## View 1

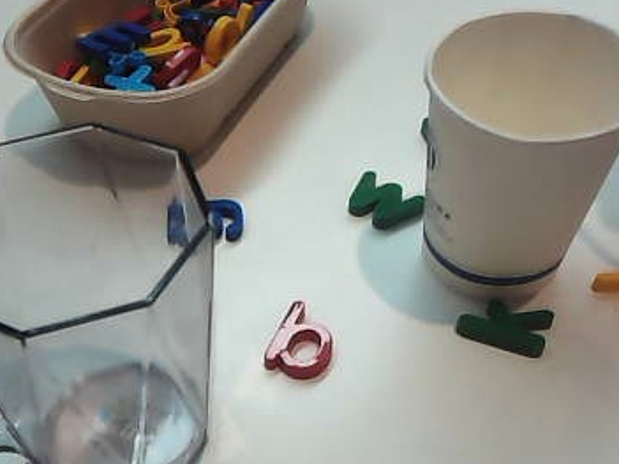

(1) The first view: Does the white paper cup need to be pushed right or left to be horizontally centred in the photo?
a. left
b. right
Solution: a.
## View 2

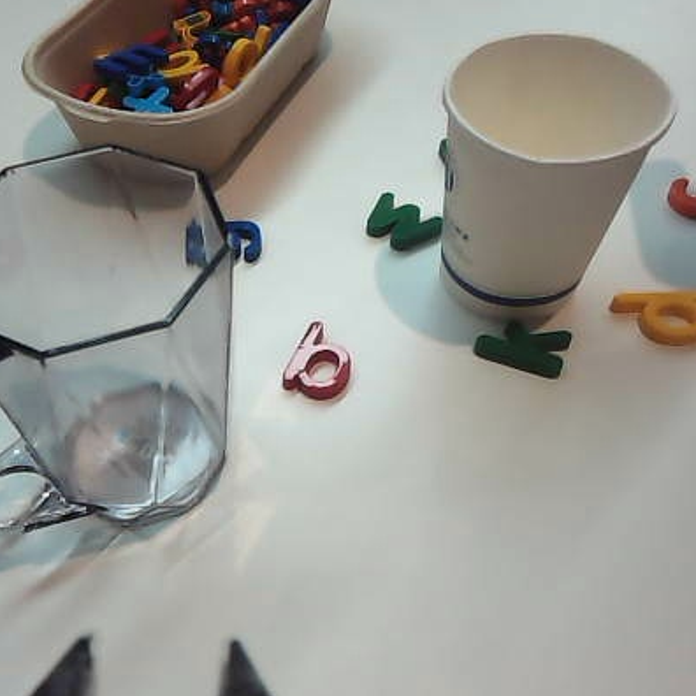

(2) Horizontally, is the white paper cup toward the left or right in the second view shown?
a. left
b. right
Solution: b.
